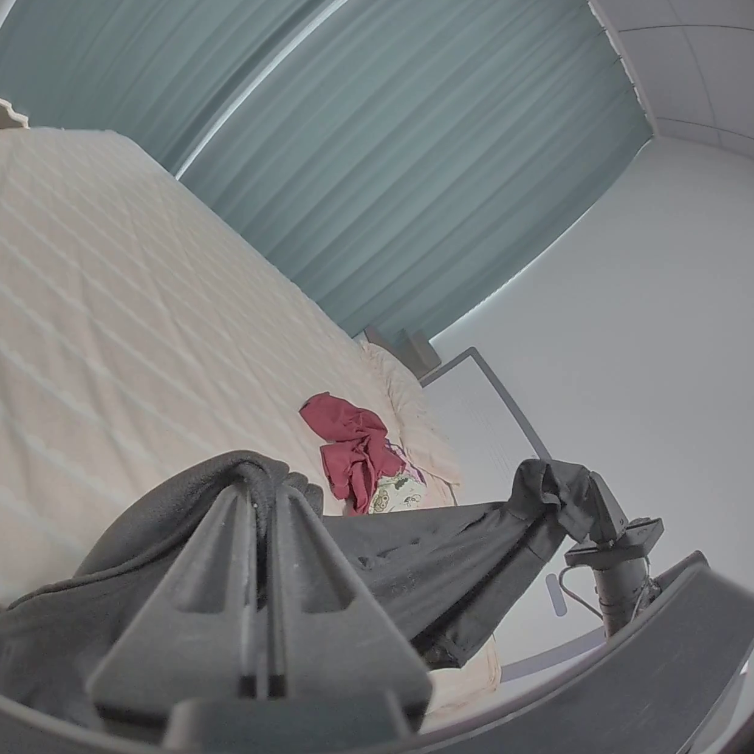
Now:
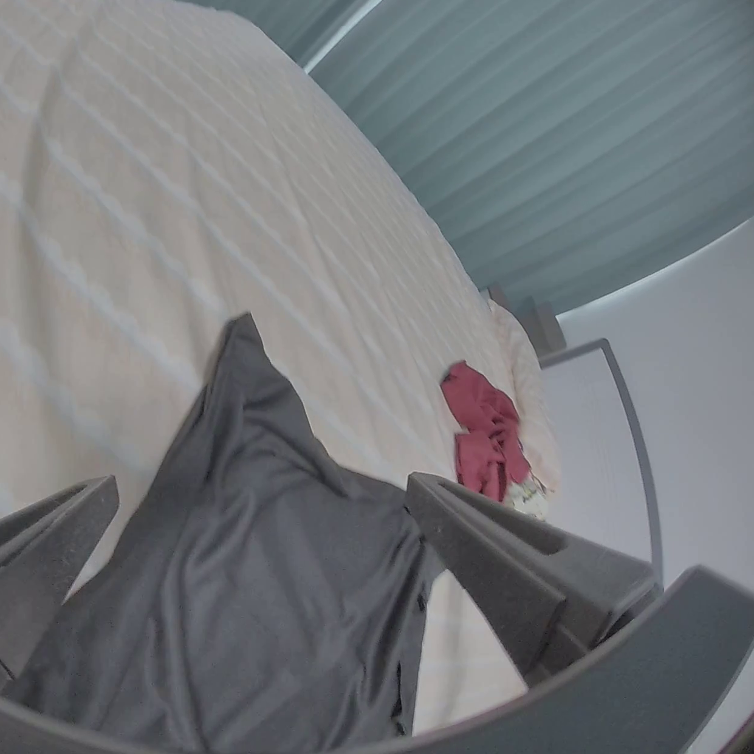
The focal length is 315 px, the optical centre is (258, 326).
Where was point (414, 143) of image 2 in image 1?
[276, 223]
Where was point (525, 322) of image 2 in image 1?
[399, 352]
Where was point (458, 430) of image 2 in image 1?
[323, 443]
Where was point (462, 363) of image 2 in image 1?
[324, 393]
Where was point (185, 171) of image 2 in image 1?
[77, 287]
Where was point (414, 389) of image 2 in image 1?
[270, 416]
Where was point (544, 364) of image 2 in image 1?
[424, 383]
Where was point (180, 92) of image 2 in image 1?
[72, 224]
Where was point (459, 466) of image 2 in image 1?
[326, 469]
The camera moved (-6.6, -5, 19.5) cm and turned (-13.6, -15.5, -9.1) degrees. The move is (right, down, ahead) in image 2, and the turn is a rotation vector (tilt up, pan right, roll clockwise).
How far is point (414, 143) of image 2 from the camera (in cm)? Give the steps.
Match in image 1: (276, 223)
Lens distortion: too large to triangulate
Depth ≈ 117.9 cm
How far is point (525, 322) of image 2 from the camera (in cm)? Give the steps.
Match in image 1: (399, 352)
Lens distortion: too large to triangulate
Depth ≈ 140.3 cm
